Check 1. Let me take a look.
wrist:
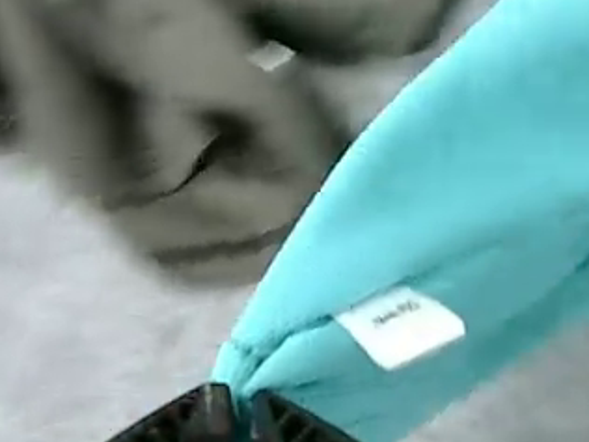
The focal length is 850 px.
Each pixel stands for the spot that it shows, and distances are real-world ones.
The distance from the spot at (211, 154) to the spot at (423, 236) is 195 mm.
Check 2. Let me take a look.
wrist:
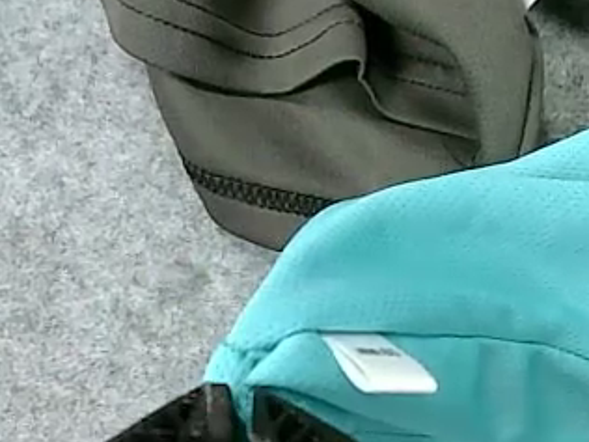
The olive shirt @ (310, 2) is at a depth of 229 mm.
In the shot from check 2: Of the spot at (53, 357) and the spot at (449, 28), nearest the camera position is the spot at (449, 28).
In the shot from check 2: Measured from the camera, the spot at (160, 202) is 246 mm away.
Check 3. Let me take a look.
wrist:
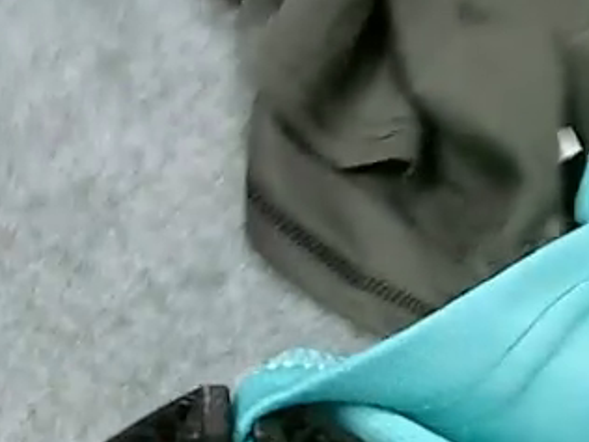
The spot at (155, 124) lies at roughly 318 mm from the camera.
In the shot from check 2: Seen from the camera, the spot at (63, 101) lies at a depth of 256 mm.
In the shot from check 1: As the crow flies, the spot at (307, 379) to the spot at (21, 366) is 258 mm.
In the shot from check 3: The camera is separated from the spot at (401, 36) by 292 mm.
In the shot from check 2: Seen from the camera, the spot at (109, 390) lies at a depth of 242 mm.
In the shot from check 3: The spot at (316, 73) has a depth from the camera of 279 mm.
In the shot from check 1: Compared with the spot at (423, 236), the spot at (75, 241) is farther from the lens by 221 mm.
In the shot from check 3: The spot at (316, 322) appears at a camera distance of 287 mm.
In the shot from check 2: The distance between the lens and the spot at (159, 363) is 240 mm.
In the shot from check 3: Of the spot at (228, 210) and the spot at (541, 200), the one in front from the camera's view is the spot at (541, 200).
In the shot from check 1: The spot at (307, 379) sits 148 mm from the camera.
